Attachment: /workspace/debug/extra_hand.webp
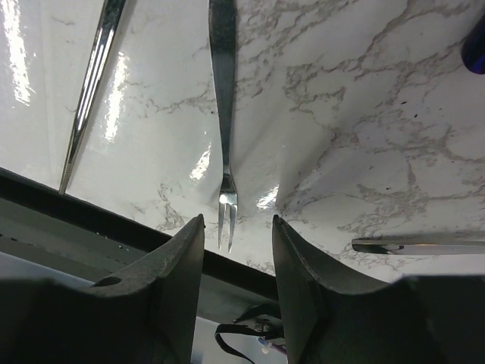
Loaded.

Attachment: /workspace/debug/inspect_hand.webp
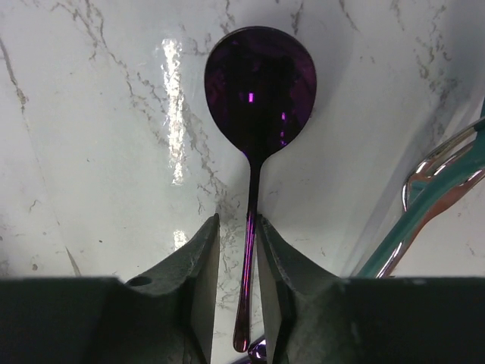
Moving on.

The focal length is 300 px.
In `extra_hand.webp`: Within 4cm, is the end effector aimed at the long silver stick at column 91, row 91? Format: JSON {"result": false}
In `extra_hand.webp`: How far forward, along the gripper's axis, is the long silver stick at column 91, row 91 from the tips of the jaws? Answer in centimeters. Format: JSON {"result_cm": 1.7}
